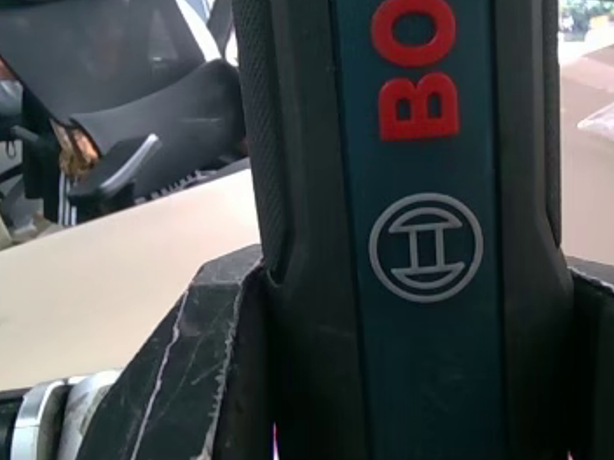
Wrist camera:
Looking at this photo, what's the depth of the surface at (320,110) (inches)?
2.6 inches
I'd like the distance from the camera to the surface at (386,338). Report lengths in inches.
2.8 inches
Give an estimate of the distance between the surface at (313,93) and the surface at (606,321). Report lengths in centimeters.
4.0 centimeters
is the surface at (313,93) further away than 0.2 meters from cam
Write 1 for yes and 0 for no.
0
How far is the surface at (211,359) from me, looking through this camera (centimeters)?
6.7 centimeters
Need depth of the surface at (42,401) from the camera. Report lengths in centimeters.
27.9 centimeters
